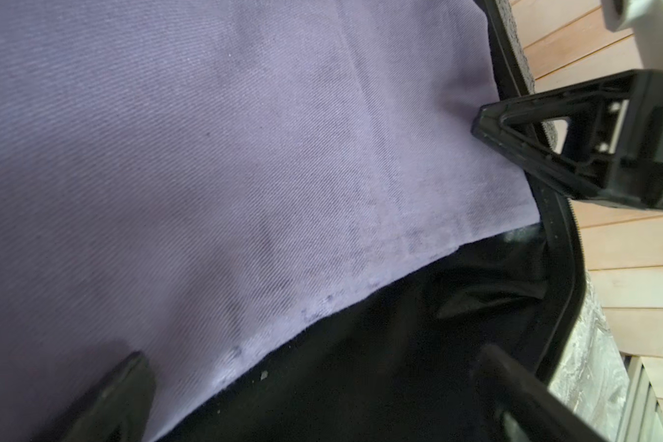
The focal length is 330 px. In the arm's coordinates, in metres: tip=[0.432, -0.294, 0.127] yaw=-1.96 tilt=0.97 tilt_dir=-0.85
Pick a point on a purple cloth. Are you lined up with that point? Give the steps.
Purple cloth: pixel (170, 88)
Where the gripper would land if lowered vertically: (246, 354)
Error right in the picture ≈ -0.045 m
Error up in the picture ≈ 0.085 m
Picture right, in the arm's axes = (cos(yaw), sin(yaw)) = (cos(-1.96), sin(-1.96)) = (-0.379, -0.925)
Picture up, in the arm's axes = (-sin(yaw), cos(yaw)) = (0.925, -0.379)
Move = error right * picture right + error up * picture up = -0.045 * (-0.379, -0.925) + 0.085 * (0.925, -0.379) = (0.096, 0.009) m
Goal = tip + move = (0.432, -0.294) + (0.096, 0.009) = (0.528, -0.285) m
Distance to move = sqrt(0.096^2 + 0.009^2) = 0.096 m
Lined up (within 0.02 m)? 0.096 >= 0.02, so no
